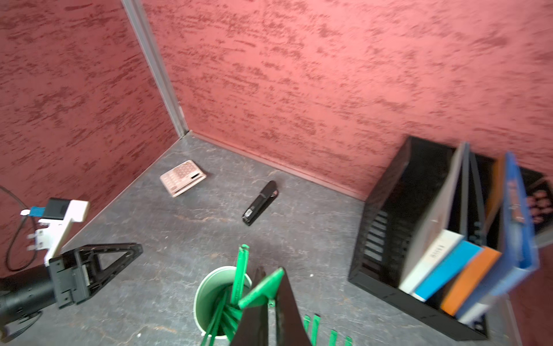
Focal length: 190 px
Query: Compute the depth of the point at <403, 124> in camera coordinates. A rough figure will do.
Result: 18 in
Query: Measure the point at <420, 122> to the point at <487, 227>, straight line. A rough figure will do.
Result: 9 in
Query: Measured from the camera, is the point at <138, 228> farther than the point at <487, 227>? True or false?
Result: true
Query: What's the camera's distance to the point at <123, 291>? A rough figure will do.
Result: 19 in
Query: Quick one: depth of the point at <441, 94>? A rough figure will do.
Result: 16 in
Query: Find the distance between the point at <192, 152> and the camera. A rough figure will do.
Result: 31 in
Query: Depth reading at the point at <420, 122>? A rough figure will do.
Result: 18 in
